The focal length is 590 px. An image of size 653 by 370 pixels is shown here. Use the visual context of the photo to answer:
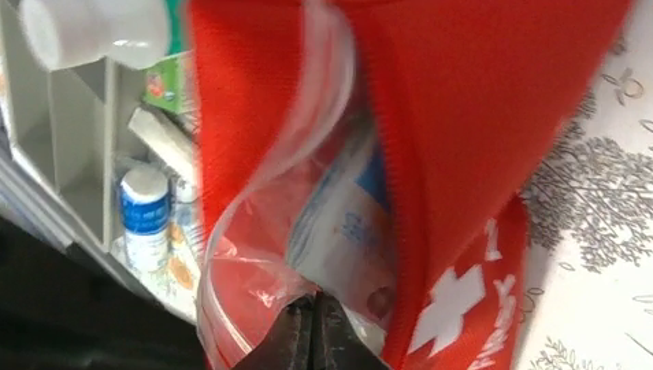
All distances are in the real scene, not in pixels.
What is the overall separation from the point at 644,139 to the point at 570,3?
0.202ft

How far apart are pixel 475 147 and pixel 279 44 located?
1.88 inches

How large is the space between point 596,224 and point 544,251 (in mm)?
25

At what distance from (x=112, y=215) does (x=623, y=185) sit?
0.341 metres

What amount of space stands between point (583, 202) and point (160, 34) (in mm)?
177

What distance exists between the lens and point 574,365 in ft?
0.786

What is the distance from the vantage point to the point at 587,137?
7.97 inches

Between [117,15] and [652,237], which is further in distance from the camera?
[117,15]

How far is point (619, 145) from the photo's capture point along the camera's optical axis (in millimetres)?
196

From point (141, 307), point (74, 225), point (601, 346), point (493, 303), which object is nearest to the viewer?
point (141, 307)

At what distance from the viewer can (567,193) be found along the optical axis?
8.46 inches

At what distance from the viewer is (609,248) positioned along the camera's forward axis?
21.1 cm

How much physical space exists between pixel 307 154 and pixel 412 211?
0.026 m

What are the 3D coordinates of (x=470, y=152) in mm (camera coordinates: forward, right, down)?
(131, 31, -7)

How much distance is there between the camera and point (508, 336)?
0.213m

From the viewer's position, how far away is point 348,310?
13.2 centimetres

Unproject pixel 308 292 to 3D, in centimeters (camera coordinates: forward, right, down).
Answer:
(13.1, -0.4, 2.4)

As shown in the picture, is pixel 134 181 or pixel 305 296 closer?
pixel 305 296

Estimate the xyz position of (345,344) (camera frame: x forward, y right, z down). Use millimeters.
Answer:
(102, 3, 28)

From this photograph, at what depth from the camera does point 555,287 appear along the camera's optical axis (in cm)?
23.3

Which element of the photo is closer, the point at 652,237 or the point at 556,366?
the point at 652,237

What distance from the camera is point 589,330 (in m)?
0.229

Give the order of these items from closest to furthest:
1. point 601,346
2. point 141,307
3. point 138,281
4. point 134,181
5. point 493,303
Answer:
point 141,307 < point 493,303 < point 601,346 < point 134,181 < point 138,281
